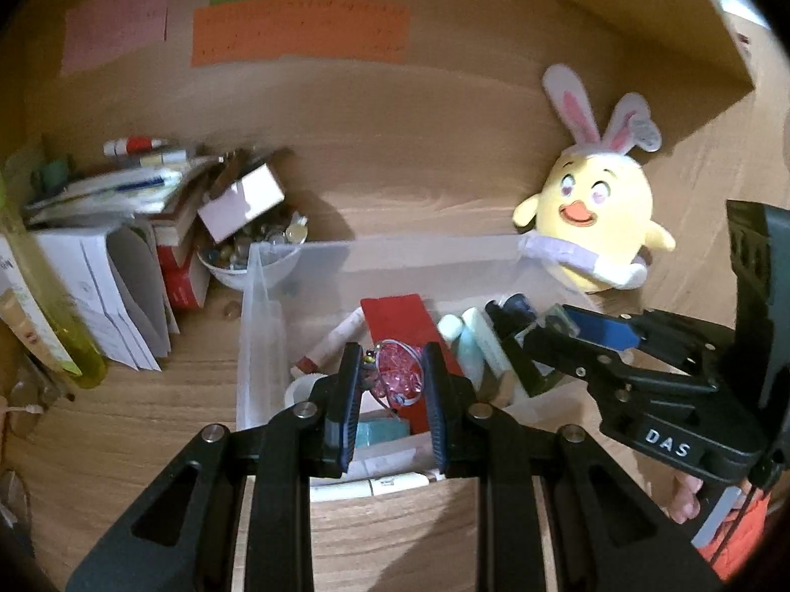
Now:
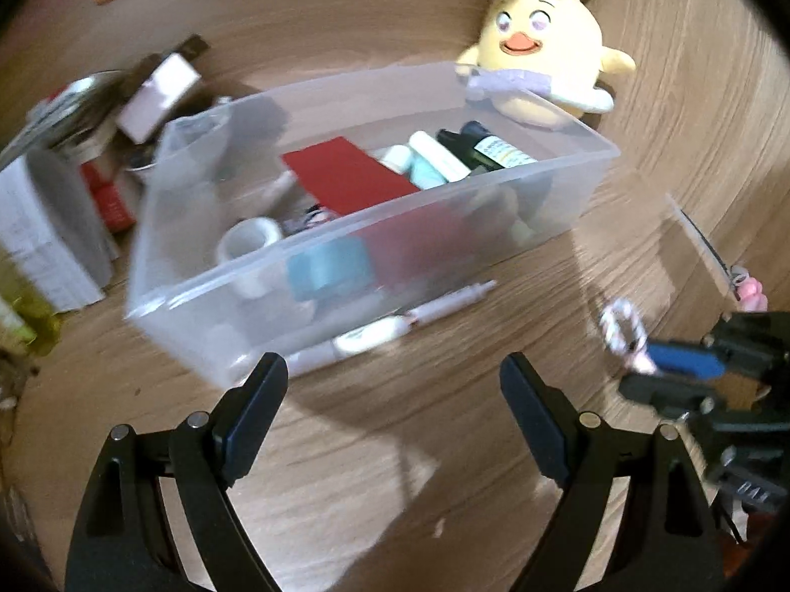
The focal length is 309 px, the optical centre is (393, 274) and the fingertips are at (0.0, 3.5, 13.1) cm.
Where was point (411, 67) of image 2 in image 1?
[476, 237]
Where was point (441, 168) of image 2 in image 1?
[482, 347]
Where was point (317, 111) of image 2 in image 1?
[388, 265]
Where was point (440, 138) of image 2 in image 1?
[487, 310]
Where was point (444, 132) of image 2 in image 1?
[492, 304]
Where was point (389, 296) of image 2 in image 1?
[419, 457]
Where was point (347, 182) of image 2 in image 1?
[405, 339]
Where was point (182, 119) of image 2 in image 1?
[266, 245]
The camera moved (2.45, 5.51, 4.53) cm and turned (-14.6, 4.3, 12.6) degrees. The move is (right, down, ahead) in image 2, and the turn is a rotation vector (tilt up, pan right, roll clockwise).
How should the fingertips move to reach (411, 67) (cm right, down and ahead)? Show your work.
Same point in image 1: (476, 237)
Lens distortion: too large to triangulate
Estimated depth: about 20.9 cm
Right of the camera: about 1.4 cm
Down from the camera: about -16.7 cm
Offset = (right, down, depth) - fingertips = (1.4, -16.7, 20.9) - (0.0, 3.5, 13.1) = (1.4, -20.2, 7.8) cm
Between the fingers? no
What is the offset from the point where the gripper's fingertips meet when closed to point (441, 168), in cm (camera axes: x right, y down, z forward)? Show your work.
Same point in image 1: (482, 347)
Lens distortion: too large to triangulate
Estimated depth: about 19.9 cm
Right of the camera: about 3.2 cm
Down from the camera: about -7.2 cm
Offset = (right, down, depth) - fingertips = (3.2, -7.2, 19.9) - (0.0, 3.5, 13.1) = (3.2, -10.7, 6.8) cm
Between the fingers? no
